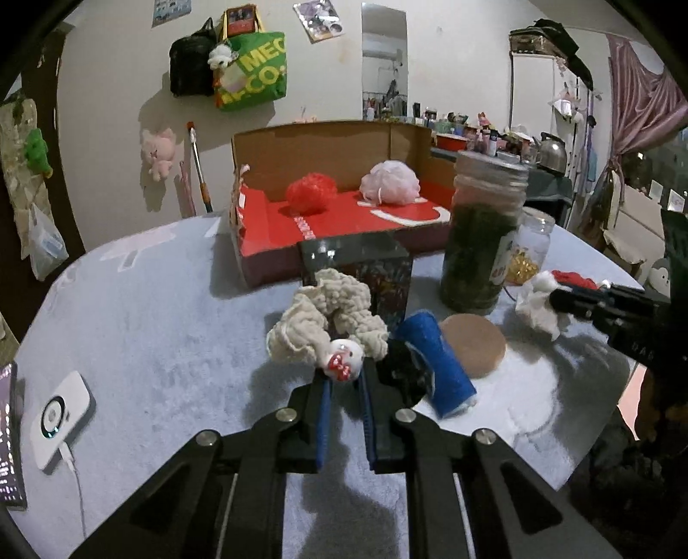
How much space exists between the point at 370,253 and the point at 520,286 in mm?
188

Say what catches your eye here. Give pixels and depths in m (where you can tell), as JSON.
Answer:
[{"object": "cream knitted scrunchie", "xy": [322, 322], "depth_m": 0.116}, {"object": "pink puff", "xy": [388, 183], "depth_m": 0.388}, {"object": "dark printed tin", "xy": [357, 275]}, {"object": "open cardboard box", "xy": [344, 214], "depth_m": 0.367}, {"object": "blue tube", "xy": [434, 361], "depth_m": 0.151}, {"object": "red puff", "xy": [312, 191], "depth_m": 0.346}]

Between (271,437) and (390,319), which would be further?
(390,319)

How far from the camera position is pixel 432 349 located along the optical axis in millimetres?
156

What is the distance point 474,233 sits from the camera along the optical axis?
6.62 inches

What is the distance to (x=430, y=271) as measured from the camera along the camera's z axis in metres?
0.25

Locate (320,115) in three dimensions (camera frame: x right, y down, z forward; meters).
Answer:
(-0.125, -0.949, 1.134)

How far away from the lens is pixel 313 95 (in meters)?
1.05

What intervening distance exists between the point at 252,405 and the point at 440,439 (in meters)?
0.12

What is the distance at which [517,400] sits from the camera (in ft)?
0.45

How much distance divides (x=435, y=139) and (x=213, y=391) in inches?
56.62

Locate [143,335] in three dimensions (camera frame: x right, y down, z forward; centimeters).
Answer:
(-17.7, 3.3, 18.2)

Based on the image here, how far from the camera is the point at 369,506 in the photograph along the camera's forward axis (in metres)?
0.10

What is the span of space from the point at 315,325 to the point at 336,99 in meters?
1.45

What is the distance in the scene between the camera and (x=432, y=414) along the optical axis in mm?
136

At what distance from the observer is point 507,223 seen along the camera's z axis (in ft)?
0.50

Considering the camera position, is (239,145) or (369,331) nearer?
(369,331)

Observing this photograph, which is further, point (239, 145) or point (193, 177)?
point (193, 177)
